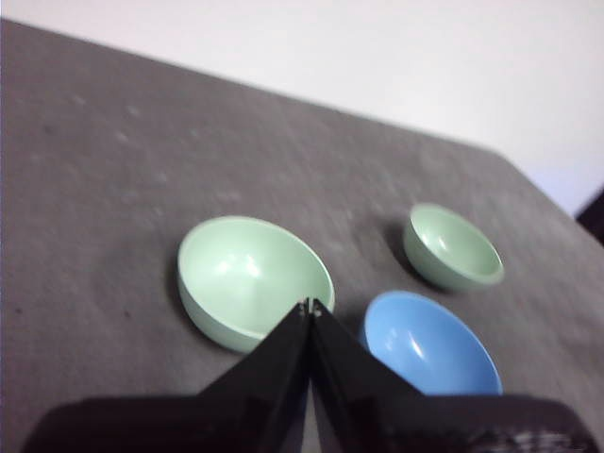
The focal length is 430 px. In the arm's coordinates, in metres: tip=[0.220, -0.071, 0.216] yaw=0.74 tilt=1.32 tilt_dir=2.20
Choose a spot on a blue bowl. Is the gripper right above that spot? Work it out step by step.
Blue bowl: at (430, 343)
Where the gripper would land: below the image
Gap right in the image ≈ 0.211 m
Gap up in the image ≈ 0.197 m
Image right, in the arm's axes = (cos(yaw), sin(yaw)) = (cos(0.74), sin(0.74)) = (0.738, 0.674)
Image up, in the arm's axes = (-sin(yaw), cos(yaw)) = (-0.674, 0.738)
Move = gap right × image right + gap up × image up = 0.211 × (0.738, 0.674) + 0.197 × (-0.674, 0.738) = (0.023, 0.288) m
Target = tip + move = (0.220, -0.071) + (0.023, 0.288) = (0.243, 0.217) m
Distance to move = √(0.023² + 0.288²) = 0.289 m
Lined up (within 0.02 m)? 0.289 ≥ 0.02, so no
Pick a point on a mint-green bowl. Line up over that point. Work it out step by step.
Mint-green bowl: at (255, 280)
Where the gripper would land: below the image
Gap right in the image ≈ 0.027 m
Gap up in the image ≈ 0.225 m
Image right, in the arm's axes = (cos(yaw), sin(yaw)) = (cos(0.74), sin(0.74)) = (0.738, 0.674)
Image up, in the arm's axes = (-sin(yaw), cos(yaw)) = (-0.674, 0.738)
Move = gap right × image right + gap up × image up = 0.027 × (0.738, 0.674) + 0.225 × (-0.674, 0.738) = (-0.132, 0.184) m
Target = tip + move = (0.220, -0.071) + (-0.132, 0.184) = (0.088, 0.113) m
Distance to move = √((-0.132)² + 0.184²) = 0.226 m
Lined up before moving (within 0.02 m)? 0.226 ≥ 0.02, so no
